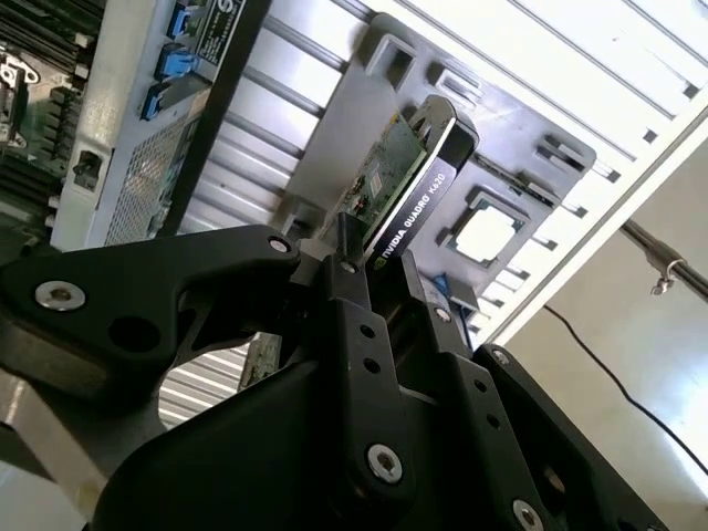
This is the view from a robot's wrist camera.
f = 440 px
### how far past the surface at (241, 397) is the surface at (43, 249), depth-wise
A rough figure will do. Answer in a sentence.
It's 11 inches farther away.

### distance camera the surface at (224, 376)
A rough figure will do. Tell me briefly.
20 inches or so.

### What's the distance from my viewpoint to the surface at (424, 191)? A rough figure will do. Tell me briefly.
Somewhere near 5 inches.

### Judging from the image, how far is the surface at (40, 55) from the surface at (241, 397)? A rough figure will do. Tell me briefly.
~14 inches

